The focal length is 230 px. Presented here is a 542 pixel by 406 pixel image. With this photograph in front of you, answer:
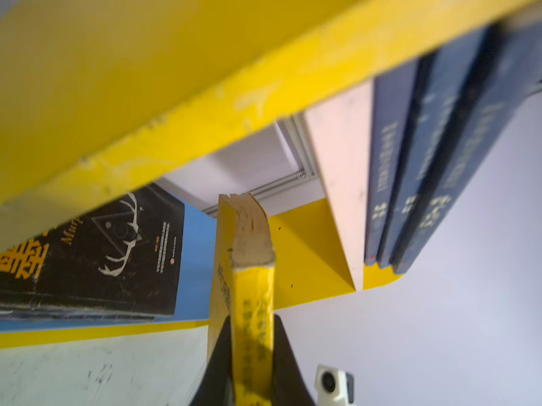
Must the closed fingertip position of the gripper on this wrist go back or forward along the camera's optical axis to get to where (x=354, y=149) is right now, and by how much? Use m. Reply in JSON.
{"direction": "back", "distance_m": 0.037}

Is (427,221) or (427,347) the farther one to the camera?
(427,347)

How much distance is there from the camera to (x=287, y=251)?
1.765 ft

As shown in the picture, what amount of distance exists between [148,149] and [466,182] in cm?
8.9

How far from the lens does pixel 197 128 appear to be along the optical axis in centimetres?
4.1

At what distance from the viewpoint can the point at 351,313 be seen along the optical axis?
0.603 meters

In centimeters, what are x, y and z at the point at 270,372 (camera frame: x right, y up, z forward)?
(-0.1, -4.5, 6.6)

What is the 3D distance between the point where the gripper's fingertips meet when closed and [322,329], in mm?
598

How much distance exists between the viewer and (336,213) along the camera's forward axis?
0.090 m

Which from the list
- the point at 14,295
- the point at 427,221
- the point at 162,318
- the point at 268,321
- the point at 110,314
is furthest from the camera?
the point at 162,318

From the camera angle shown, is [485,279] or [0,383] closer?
[0,383]

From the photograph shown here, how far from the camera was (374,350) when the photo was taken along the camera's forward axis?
569 millimetres

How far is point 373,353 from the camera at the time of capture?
1.864ft

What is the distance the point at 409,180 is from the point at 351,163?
0.090ft

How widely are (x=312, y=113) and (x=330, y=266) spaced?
0.483m

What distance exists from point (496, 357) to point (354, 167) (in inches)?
27.13

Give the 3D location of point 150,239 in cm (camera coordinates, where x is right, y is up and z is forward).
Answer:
(-14.8, -4.1, 27.0)

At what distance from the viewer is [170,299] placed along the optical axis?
279 mm

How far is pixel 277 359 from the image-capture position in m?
0.069

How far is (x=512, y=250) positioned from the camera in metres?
0.538

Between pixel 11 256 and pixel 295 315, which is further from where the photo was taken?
pixel 295 315

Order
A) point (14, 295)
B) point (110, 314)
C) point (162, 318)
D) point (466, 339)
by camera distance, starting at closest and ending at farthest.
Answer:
point (14, 295)
point (110, 314)
point (162, 318)
point (466, 339)

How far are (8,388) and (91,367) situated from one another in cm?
9.5

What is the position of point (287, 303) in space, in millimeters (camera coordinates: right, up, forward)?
(33, -201, 499)

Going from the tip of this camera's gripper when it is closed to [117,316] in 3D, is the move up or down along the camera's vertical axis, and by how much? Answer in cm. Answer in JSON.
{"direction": "down", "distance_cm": 6.5}

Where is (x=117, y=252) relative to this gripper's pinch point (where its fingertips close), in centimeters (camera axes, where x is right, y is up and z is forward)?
(-15.1, 0.2, 13.2)
